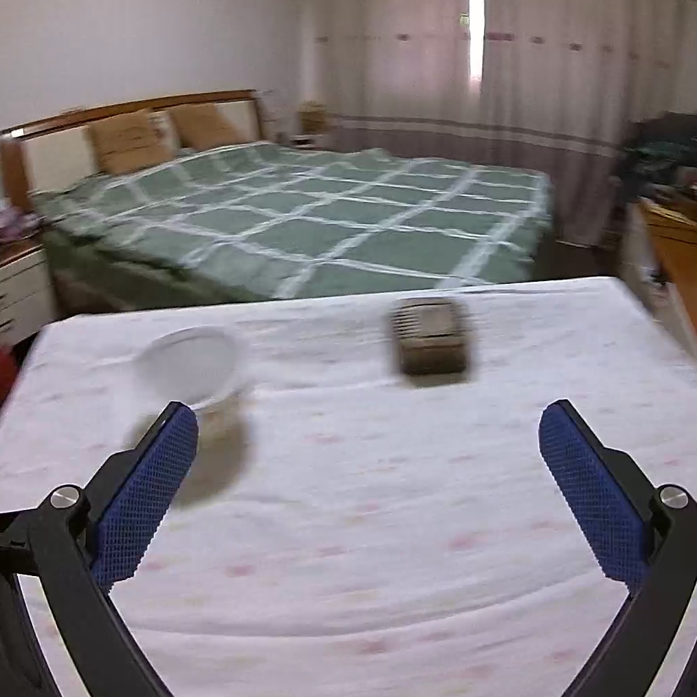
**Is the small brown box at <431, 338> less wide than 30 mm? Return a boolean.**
False

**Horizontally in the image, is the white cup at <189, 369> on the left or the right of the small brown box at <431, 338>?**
Left

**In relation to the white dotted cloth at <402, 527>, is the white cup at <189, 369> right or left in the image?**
Left

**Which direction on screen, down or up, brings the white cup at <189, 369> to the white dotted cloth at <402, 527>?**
Down

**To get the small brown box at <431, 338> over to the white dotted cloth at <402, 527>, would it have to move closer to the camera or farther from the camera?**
Closer

